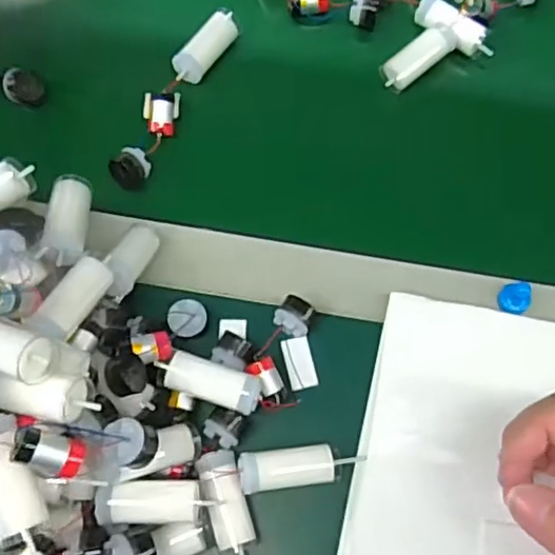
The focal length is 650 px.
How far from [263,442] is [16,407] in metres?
0.133

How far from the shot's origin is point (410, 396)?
0.359m

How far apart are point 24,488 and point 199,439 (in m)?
0.100

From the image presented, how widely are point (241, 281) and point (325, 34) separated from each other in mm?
199

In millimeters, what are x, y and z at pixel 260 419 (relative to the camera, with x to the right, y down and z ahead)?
(-9, 80, 364)

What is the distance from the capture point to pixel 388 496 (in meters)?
0.341

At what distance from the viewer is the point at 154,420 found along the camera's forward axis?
1.135ft

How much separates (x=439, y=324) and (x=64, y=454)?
0.210 m

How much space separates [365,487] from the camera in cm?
34.3

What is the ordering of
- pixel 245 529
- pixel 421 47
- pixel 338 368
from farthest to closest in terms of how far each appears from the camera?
1. pixel 421 47
2. pixel 338 368
3. pixel 245 529

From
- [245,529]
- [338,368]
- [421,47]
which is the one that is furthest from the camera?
[421,47]

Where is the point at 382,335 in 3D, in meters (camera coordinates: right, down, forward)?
(0.061, 0.033, 0.371)

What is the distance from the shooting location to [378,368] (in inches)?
14.35

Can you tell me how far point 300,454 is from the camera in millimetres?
333

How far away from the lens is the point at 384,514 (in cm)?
33.8

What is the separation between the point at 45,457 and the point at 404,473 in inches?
7.23

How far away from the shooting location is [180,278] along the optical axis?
394mm

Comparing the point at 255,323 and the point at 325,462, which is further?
the point at 255,323

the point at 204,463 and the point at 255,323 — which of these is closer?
the point at 204,463

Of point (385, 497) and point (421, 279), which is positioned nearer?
point (385, 497)

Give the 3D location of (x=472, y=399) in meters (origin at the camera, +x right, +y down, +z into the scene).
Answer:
(0.110, 0.069, 0.358)

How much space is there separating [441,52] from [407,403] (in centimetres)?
24.0

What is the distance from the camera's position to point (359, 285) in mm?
384
